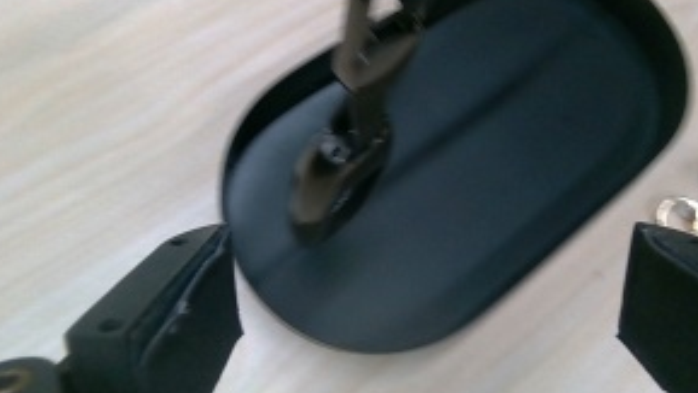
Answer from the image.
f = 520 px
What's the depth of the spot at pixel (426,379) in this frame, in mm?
254 mm or so.

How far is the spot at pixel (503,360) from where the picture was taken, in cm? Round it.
26 cm, roughly.

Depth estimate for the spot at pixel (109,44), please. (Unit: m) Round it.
Around 0.29 m.

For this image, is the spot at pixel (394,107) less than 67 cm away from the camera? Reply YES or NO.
YES.

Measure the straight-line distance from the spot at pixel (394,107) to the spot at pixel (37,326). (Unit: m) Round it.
Looks like 0.21 m.

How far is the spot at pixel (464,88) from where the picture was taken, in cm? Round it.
Its depth is about 31 cm.

